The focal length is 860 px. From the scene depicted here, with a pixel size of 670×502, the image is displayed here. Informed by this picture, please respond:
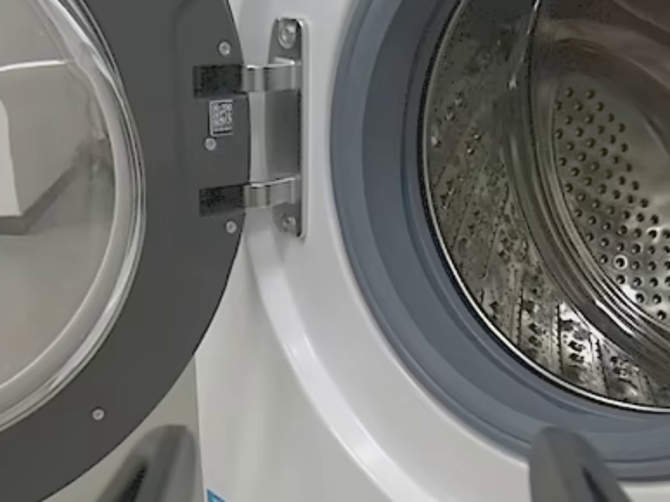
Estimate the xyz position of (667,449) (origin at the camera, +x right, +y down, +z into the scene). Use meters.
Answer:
(0.171, 0.103, 0.436)

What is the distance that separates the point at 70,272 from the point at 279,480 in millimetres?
251

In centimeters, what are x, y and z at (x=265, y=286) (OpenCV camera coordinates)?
(-5.1, 2.6, 60.7)

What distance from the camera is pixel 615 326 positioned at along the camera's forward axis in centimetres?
78.4

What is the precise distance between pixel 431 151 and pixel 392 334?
0.451 ft

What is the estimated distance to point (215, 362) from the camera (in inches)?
26.21

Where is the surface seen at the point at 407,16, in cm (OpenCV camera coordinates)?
(4.1, -13.7, 50.9)

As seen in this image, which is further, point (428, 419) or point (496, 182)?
point (496, 182)

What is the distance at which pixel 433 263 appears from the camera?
0.591m

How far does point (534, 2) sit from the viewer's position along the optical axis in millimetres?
736

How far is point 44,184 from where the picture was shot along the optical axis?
18.25 inches

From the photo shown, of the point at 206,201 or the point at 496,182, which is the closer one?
the point at 206,201

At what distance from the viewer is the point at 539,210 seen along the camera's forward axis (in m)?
0.812

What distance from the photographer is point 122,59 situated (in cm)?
47.6

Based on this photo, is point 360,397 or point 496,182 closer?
point 360,397

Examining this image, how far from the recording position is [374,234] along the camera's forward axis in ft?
1.804

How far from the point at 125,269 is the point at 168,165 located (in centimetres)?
6.7

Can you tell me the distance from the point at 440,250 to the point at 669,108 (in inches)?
10.98

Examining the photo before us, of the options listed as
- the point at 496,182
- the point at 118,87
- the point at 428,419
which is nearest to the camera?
the point at 118,87

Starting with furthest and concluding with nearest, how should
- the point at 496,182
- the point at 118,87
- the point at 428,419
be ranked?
the point at 496,182, the point at 428,419, the point at 118,87

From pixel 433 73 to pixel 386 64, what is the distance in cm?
5.2

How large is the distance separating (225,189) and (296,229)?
0.062 m

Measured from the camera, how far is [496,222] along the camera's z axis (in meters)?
0.771
